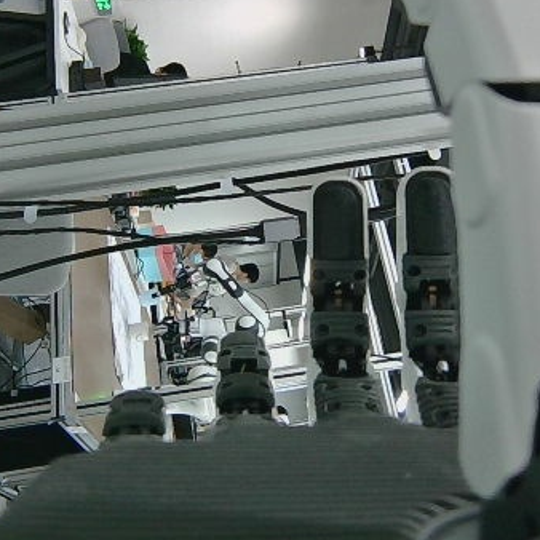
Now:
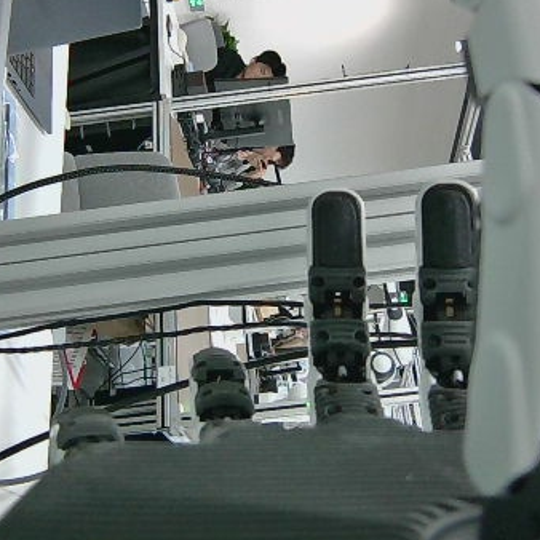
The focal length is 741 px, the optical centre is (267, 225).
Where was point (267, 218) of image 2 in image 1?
[57, 128]
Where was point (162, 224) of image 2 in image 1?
out of view
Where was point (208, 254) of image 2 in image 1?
[2, 160]
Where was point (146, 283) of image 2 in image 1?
out of view
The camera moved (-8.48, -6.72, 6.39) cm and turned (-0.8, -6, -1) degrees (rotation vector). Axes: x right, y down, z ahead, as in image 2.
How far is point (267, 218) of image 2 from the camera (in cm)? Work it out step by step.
Same point in image 1: (57, 128)
Lens distortion: small
Without the rotation = (57, 128) rotated by (0.8, 6, 1) degrees = (140, 117)
Disparity in x = 140 - 267 = -127 px
Pixels from centre = 140 - 267 = -127 px
Depth = (focal length * move right - pixels from centre * move ahead) / disparity = (741 * (-8.48) - (-127) * 6.39) / (-127) = (-6283.68 - (-811.53)) / (-127) = -5472.15 / (-127) = 43.1 cm
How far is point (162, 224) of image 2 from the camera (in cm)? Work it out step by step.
Same point in image 1: out of view, so can't triangulate
Depth by eye ~ 43.5 cm
